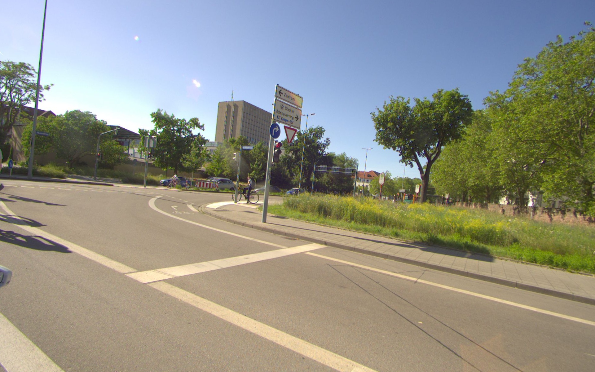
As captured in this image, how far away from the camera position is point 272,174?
3143 inches

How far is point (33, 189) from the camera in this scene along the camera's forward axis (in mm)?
14202

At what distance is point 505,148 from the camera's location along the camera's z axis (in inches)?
1308

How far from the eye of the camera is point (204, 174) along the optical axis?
7235cm

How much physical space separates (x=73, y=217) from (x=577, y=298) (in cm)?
1278

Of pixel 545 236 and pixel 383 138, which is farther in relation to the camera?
pixel 383 138

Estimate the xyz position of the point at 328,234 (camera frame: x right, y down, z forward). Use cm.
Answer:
(109, 140, 1113)

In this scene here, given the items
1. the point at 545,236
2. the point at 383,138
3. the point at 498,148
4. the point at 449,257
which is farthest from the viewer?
the point at 498,148

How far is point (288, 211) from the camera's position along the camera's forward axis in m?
15.4

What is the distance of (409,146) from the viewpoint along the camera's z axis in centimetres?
2436

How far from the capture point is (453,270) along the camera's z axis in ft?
25.7

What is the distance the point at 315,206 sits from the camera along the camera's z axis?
49.8 ft

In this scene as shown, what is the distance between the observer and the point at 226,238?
8733 millimetres

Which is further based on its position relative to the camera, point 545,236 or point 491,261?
point 545,236

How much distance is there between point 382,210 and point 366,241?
18.7ft

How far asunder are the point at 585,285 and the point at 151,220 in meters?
12.3

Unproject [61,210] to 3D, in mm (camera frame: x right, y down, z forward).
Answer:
(-7543, 496, 9728)

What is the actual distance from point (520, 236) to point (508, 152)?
26.4 metres

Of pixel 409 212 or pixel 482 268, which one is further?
pixel 409 212

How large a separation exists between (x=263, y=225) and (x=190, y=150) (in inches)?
1704

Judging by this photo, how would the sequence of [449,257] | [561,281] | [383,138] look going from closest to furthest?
1. [561,281]
2. [449,257]
3. [383,138]

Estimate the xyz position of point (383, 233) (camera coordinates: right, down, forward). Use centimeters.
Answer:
(329, 147, 1192)

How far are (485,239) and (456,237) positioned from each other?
122cm
